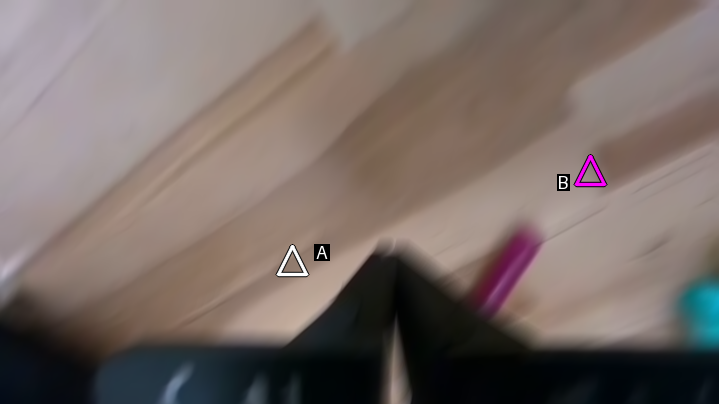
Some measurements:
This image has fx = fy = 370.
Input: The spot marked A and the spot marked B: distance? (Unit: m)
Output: 0.109 meters.
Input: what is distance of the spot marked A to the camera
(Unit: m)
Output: 0.136 meters.
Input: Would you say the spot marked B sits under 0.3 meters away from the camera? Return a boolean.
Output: True
